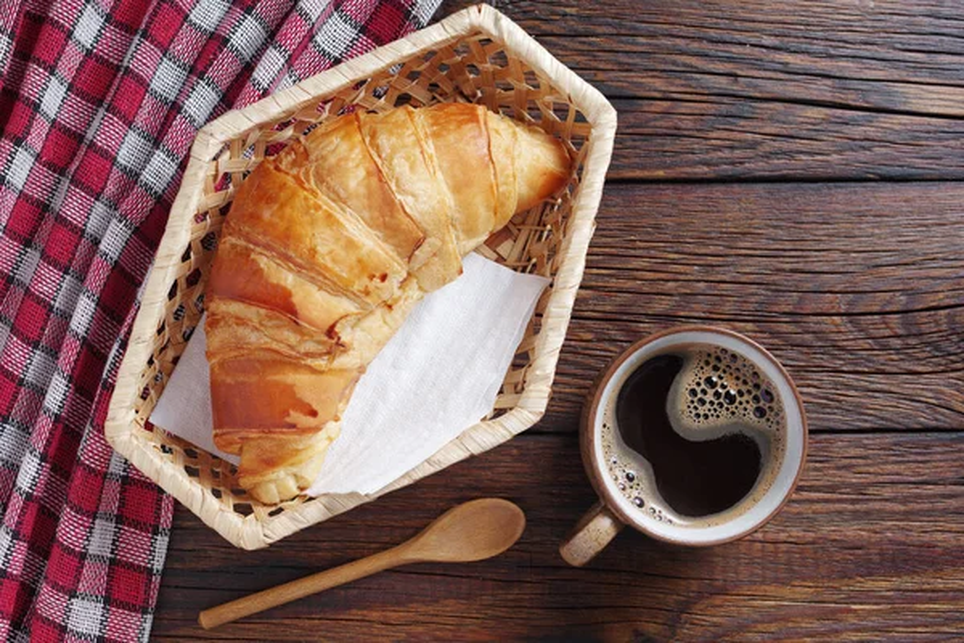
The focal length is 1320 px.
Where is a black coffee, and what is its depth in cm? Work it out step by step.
Position in the image: (693, 433)
Edge pixels: (619, 487), (765, 378)
Apparent span = sqrt((765 - 619)^2 + (487 - 378)^2) = 182 px
Physical span ≈ 6.4 cm
Distance from the camera = focal length * physical span / apparent span = 1320 * 6.4 / 182 = 46.4 cm
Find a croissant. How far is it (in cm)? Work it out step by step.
Position in the image: (347, 266)
Edge pixels: (216, 442), (476, 108)
Apparent span = sqrt((476 - 216)^2 + (442 - 108)^2) = 423 px
Physical span ≈ 13.5 cm
Distance from the camera = focal length * physical span / apparent span = 1320 * 13.5 / 423 = 42.1 cm
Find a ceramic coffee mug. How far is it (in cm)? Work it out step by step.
Position in the image: (653, 523)
Edge pixels: (559, 548), (788, 375)
Apparent span = sqrt((788 - 559)^2 + (548 - 375)^2) = 287 px
Physical span ≈ 9.7 cm
Distance from the camera = focal length * physical span / apparent span = 1320 * 9.7 / 287 = 44.6 cm
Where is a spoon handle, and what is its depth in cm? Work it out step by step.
Position in the image: (301, 589)
Edge pixels: (198, 621), (402, 555)
Apparent span = sqrt((402 - 198)^2 + (621 - 555)^2) = 214 px
Physical span ≈ 7.8 cm
Distance from the camera = focal length * physical span / apparent span = 1320 * 7.8 / 214 = 48.1 cm
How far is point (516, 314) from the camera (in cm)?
45.4
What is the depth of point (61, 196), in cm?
48.5
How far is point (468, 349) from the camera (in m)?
0.457
